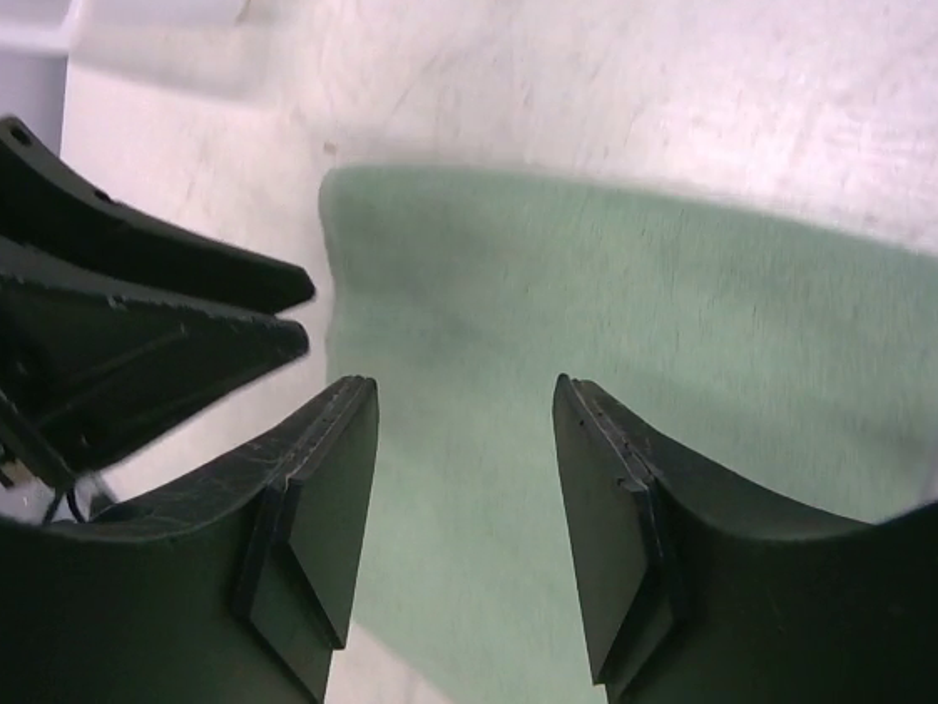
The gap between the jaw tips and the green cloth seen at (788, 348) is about 12.1 centimetres.
